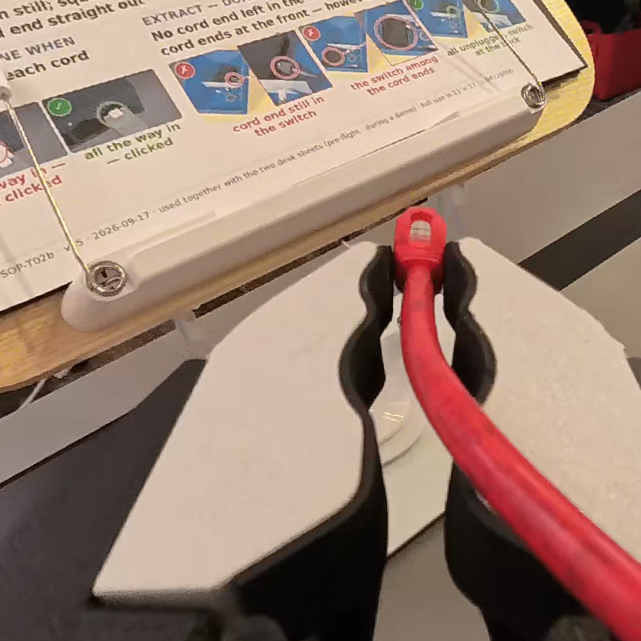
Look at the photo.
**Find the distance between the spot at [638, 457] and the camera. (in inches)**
2.8in

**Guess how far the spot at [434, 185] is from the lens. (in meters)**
0.266m

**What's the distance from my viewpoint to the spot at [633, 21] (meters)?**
2.476m

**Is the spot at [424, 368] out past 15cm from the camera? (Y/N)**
N

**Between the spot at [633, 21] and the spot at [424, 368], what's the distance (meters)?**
3.057m

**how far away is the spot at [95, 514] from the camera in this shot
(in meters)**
0.077m

